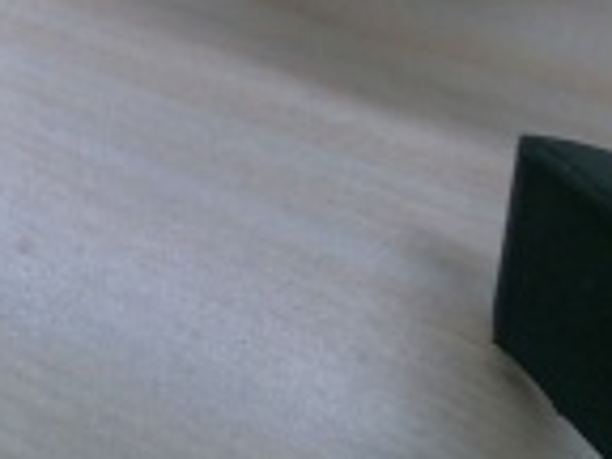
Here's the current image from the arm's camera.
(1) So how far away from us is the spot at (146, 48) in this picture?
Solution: 13.0 cm
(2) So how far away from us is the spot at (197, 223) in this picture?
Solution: 12.2 cm
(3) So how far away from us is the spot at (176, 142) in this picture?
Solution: 12.6 cm
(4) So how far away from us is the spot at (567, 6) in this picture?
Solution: 14.5 cm
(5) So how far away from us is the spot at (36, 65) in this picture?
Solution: 12.6 cm
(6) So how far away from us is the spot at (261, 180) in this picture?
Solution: 12.6 cm
